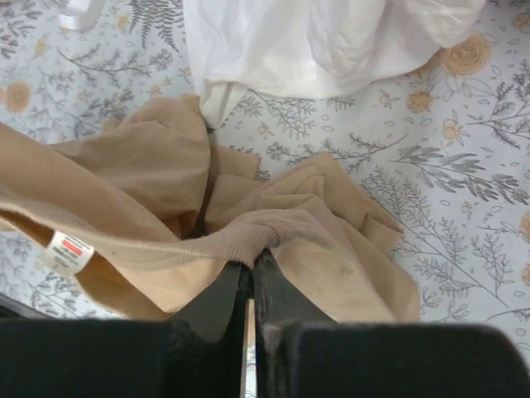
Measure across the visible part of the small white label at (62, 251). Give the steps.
Actual size: about 1.9 cm
Endpoints: (49, 243), (84, 266)
Apparent size = sqrt((84 - 49)^2 + (266 - 243)^2) = 42 px
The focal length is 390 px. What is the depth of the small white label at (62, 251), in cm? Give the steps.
Depth = focal length * actual size / apparent size = 390 * 1.9 / 42 = 17.6 cm
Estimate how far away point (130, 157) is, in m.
0.330
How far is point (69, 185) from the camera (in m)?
0.193
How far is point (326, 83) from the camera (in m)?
0.364
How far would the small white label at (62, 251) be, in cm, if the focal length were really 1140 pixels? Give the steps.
Depth = focal length * actual size / apparent size = 1140 * 1.9 / 42 = 51.6 cm
